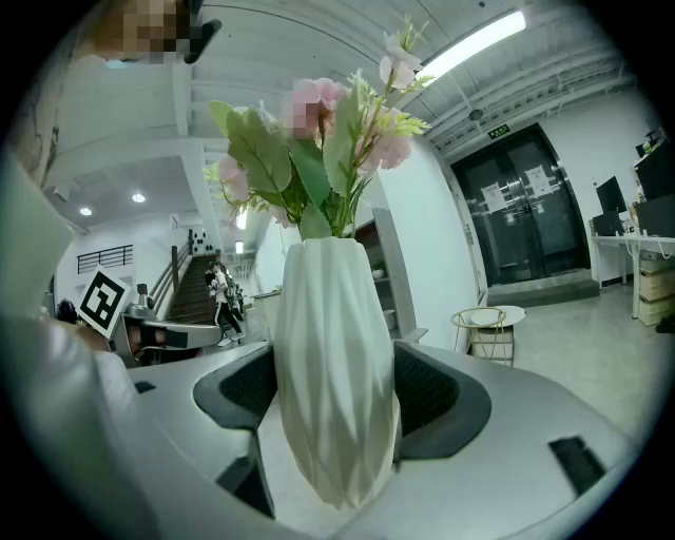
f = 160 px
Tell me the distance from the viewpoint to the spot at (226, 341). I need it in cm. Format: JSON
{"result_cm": 235.5}
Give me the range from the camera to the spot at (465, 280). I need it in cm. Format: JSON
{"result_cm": 131.3}
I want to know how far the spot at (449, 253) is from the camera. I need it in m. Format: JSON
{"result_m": 1.168}
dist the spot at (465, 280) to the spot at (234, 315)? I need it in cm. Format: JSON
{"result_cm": 364.0}
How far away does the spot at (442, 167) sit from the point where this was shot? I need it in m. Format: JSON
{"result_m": 2.006}
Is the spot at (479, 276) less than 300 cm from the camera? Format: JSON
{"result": true}
